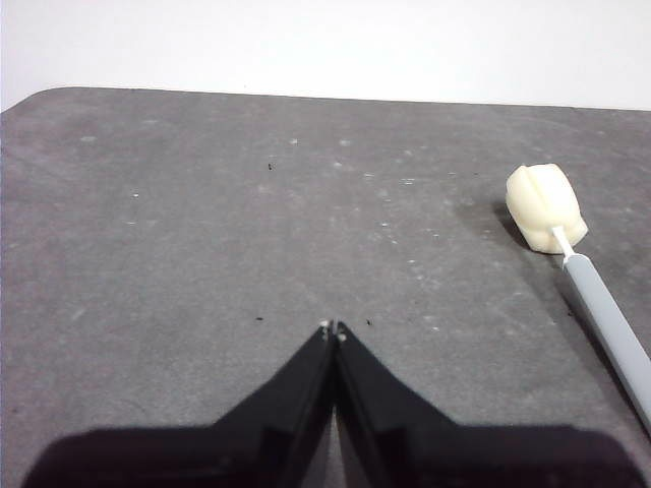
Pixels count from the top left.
- sideways move to the handle at (632, 363): 17.6 cm to the right
- the handle at (632, 363) axial distance ahead of gripper: 11.6 cm
